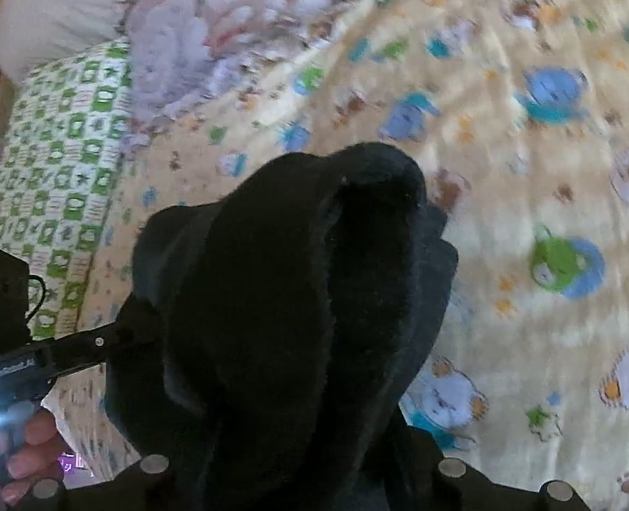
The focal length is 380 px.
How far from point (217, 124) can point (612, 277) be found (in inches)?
13.21

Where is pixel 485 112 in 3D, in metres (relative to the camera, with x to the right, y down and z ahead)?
(0.077, -0.066, 0.149)

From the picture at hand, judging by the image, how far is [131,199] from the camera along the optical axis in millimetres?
458

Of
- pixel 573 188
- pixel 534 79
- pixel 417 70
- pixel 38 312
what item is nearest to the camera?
pixel 573 188

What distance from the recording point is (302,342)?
3.12 inches

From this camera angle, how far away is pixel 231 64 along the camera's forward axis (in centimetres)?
34.5

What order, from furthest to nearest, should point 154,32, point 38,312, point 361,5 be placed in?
point 38,312 > point 154,32 > point 361,5

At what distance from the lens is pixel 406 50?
0.654 ft

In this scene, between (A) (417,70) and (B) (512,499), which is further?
(A) (417,70)

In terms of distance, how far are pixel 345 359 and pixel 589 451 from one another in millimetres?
86

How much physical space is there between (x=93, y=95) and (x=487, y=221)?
0.61 meters

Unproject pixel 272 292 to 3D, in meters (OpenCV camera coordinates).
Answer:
(-0.009, 0.008, 0.083)

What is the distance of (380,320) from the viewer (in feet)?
0.28

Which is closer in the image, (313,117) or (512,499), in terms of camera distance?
(512,499)

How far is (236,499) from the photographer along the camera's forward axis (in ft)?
0.25

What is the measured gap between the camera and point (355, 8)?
0.834 feet

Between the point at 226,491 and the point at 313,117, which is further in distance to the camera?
the point at 313,117

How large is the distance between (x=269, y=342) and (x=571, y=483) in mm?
104

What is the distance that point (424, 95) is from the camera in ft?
0.59

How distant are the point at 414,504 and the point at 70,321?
0.60m

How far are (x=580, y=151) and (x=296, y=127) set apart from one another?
206 mm

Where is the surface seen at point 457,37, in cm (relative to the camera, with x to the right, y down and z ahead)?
(7.9, -12.2, 17.3)

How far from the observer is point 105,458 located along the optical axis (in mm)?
337
